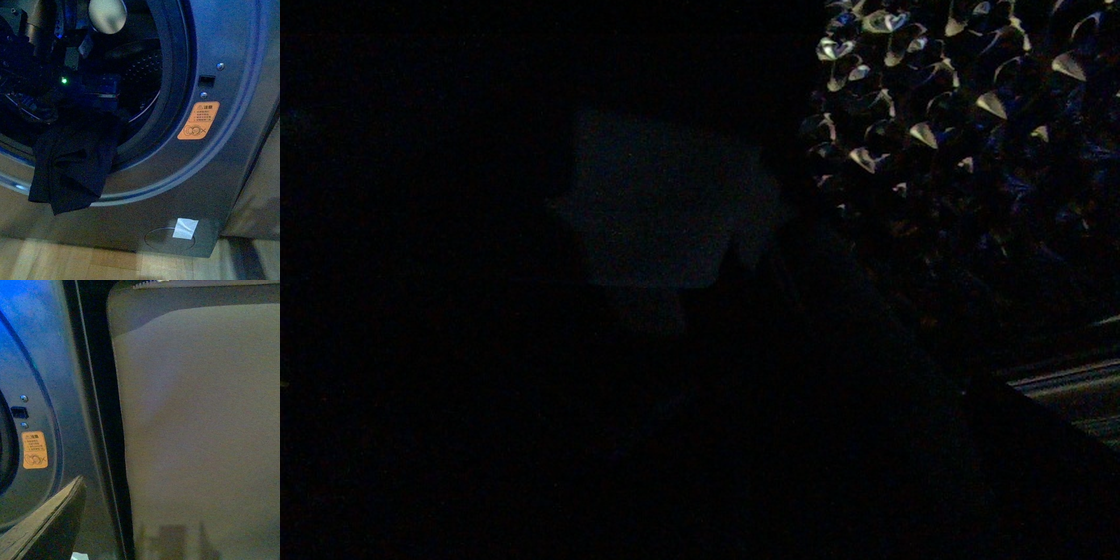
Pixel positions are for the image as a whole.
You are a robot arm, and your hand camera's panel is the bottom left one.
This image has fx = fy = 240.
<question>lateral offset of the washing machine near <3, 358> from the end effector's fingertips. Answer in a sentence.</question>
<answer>Seen from the wrist camera, the washing machine near <3, 358> is offset from the fingertips by 17.7 cm to the left.</answer>
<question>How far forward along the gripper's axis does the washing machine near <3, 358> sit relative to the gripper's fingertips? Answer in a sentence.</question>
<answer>Along where the gripper points, the separation between its tips and the washing machine near <3, 358> is 18.0 cm.</answer>
